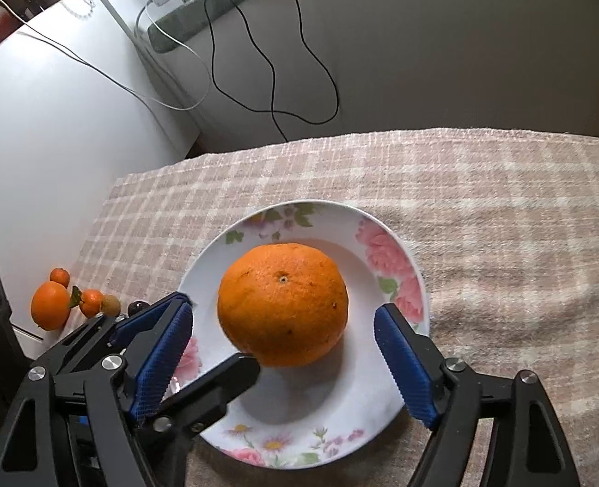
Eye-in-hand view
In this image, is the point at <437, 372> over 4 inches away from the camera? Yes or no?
No
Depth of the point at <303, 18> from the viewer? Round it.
15 inches
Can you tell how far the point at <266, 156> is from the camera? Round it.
12 inches
